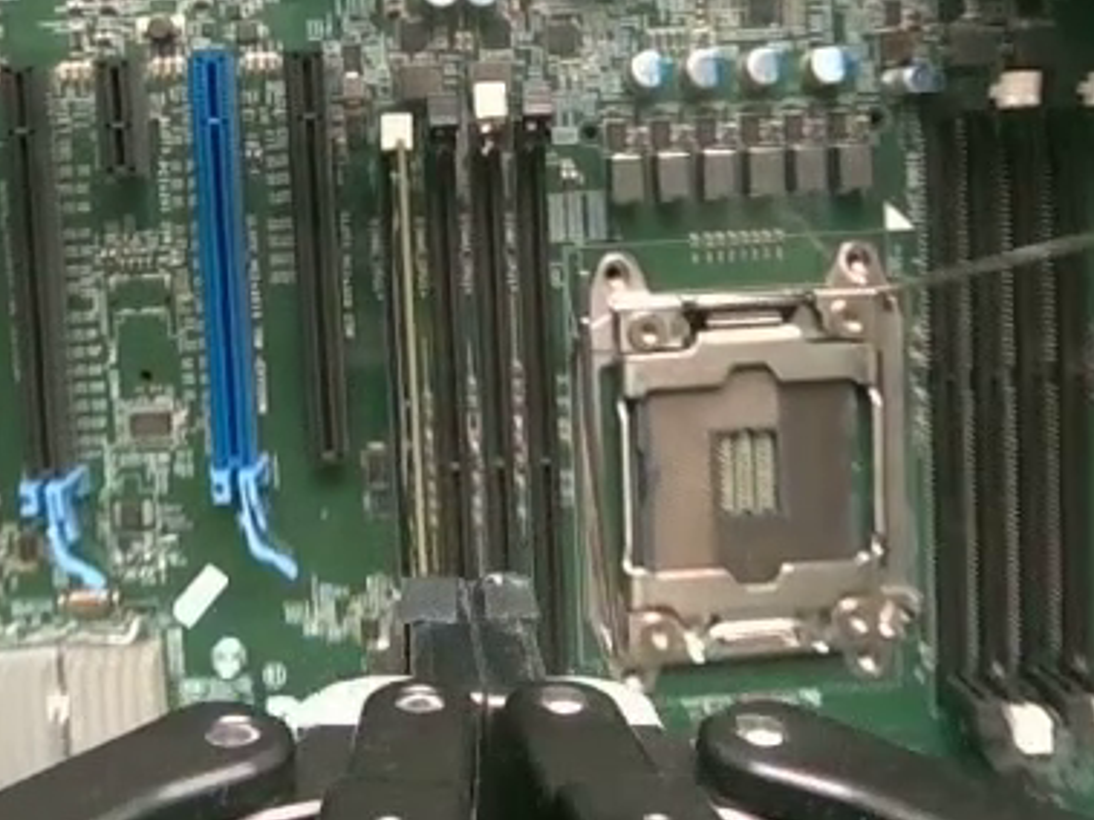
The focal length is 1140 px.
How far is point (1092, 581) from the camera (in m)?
0.27
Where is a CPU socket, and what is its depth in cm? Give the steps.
Position in the image: (743, 431)
Edges: (737, 292), (754, 656)
Size in the image = √((754 - 737)² + (656 - 292)²) = 364 px
Physical size ≈ 8.4 cm
Distance from the camera = focal length · physical size / size in the image = 1140 · 8.4 / 364 = 26.3 cm
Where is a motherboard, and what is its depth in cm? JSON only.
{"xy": [350, 229], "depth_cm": 25.5}
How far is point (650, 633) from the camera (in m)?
0.26
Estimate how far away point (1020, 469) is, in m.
0.26
